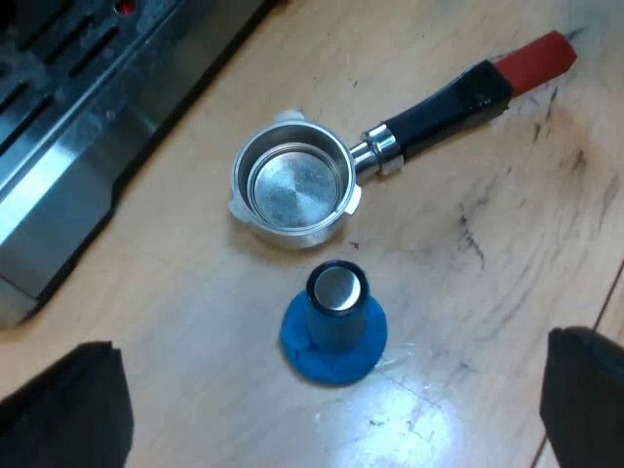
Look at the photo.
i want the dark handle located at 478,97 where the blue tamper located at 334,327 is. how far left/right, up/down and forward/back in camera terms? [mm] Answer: left 78, then down 111, then back 87
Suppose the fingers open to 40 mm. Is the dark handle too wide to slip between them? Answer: no
